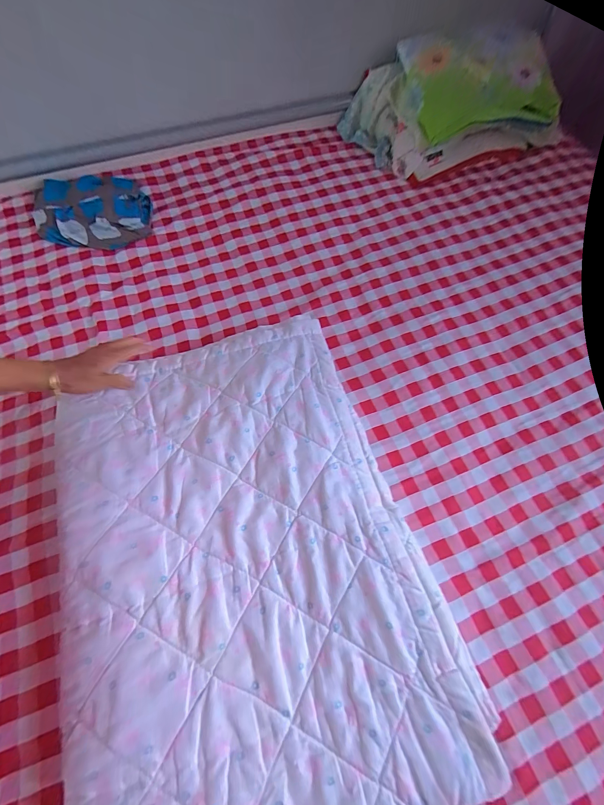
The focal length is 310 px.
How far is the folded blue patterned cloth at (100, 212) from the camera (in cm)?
74.8
